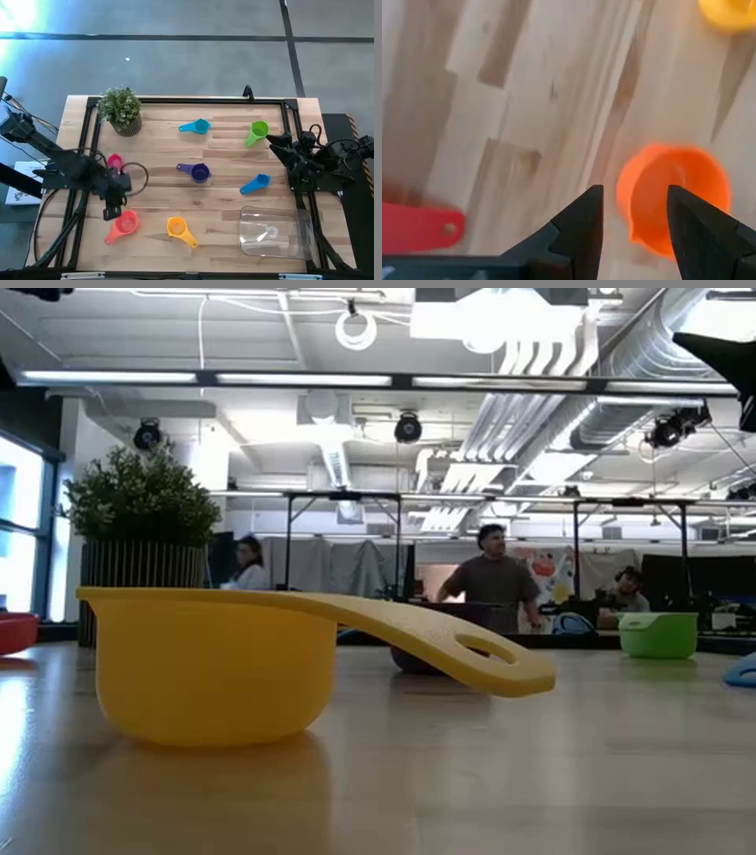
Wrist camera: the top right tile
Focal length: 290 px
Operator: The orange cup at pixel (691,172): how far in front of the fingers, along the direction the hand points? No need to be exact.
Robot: Looks like 14 cm.
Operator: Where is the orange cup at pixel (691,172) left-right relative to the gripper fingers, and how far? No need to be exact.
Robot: Estimate: 6 cm right.
